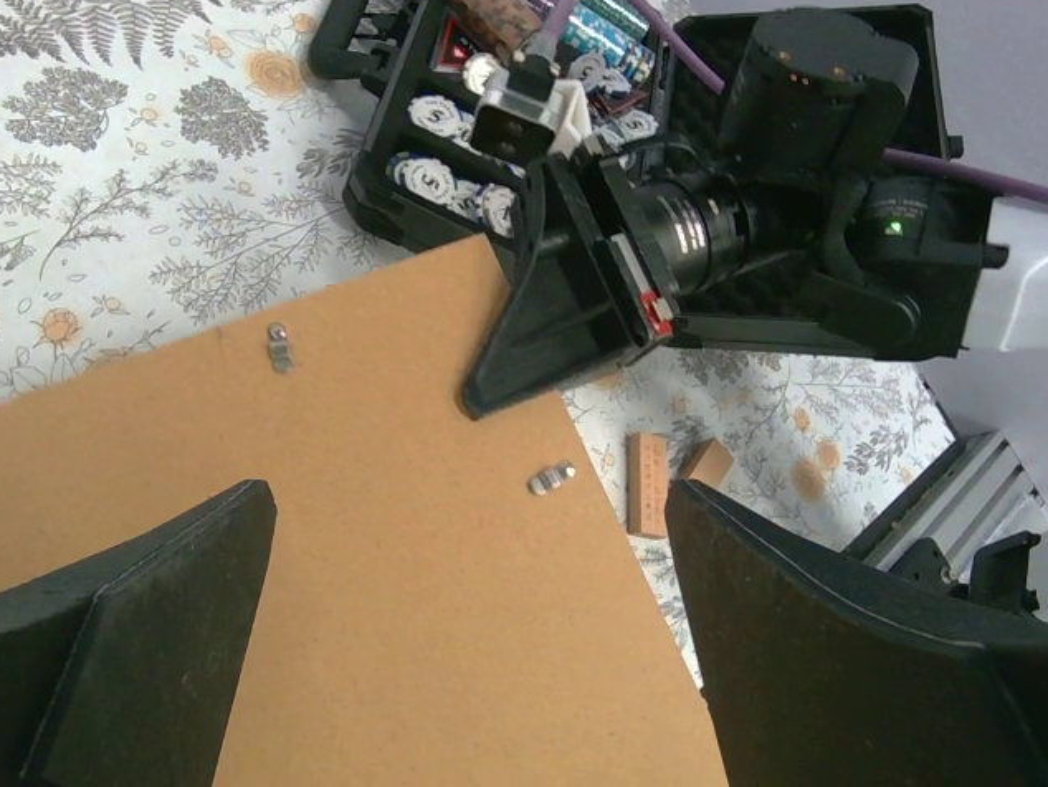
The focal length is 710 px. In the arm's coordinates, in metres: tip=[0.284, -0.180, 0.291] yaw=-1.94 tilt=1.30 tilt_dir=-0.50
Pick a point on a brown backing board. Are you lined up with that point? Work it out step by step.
Brown backing board: pixel (463, 658)
Spot straight below the gripper: (306, 583)
Gap right in the image ≈ 0.063 m
Gap up in the image ≈ -0.027 m
Image right, in the arm's axes = (cos(yaw), sin(yaw)) = (cos(-1.94), sin(-1.94)) = (-0.361, -0.933)
Image up, in the arm's axes = (-sin(yaw), cos(yaw)) = (0.933, -0.361)
Move = gap right × image right + gap up × image up = 0.063 × (-0.361, -0.933) + (-0.027) × (0.933, -0.361) = (-0.048, -0.049) m
New position = tip + move = (0.284, -0.180) + (-0.048, -0.049) = (0.236, -0.229) m
Distance to move = √((-0.048)² + (-0.049)²) = 0.069 m
Lined up (within 0.02 m)? 0.069 ≥ 0.02, so no
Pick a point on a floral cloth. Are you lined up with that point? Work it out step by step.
Floral cloth: pixel (65, 154)
Spot straight below the gripper: (306, 583)
Gap right in the image ≈ -0.141 m
Gap up in the image ≈ 0.252 m
Image right, in the arm's axes = (cos(yaw), sin(yaw)) = (cos(-1.94), sin(-1.94)) = (-0.361, -0.933)
Image up, in the arm's axes = (-sin(yaw), cos(yaw)) = (0.933, -0.361)
Move = gap right × image right + gap up × image up = -0.141 × (-0.361, -0.933) + 0.252 × (0.933, -0.361) = (0.286, 0.041) m
New position = tip + move = (0.284, -0.180) + (0.286, 0.041) = (0.570, -0.139) m
Distance to move = √(0.286² + 0.041²) = 0.289 m
Lined up (within 0.02 m)? 0.289 ≥ 0.02, so no
